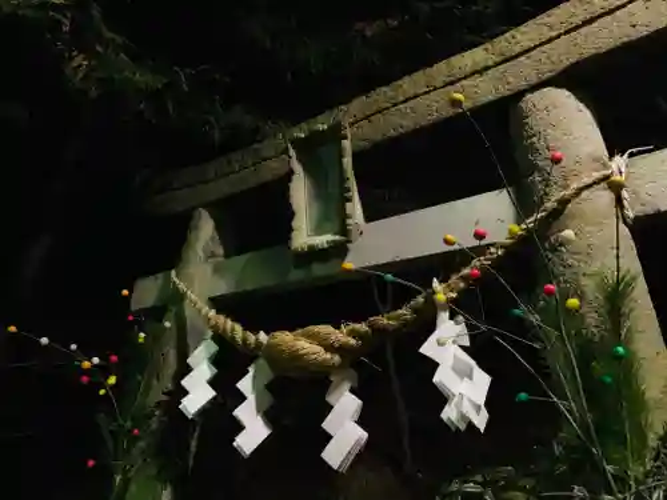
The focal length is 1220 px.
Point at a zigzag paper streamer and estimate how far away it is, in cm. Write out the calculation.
Pixel: (254, 408)
Edges: (246, 458), (260, 358)
Apparent size = √((260 − 246)² + (458 − 358)²) = 101 px
Real size ≈ 36.2 cm
Distance = focal length × real size / apparent size = 1220 × 36.2 / 101 = 437.3 cm
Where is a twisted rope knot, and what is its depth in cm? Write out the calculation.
Pixel: (308, 350)
Edges: (262, 354), (359, 346)
Apparent size = √((359 − 262)² + (354 − 346)²) = 97 px
Real size ≈ 33.8 cm
Distance = focal length × real size / apparent size = 1220 × 33.8 / 97 = 425.1 cm
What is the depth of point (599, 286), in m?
3.58
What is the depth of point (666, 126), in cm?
436.3
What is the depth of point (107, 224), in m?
5.61
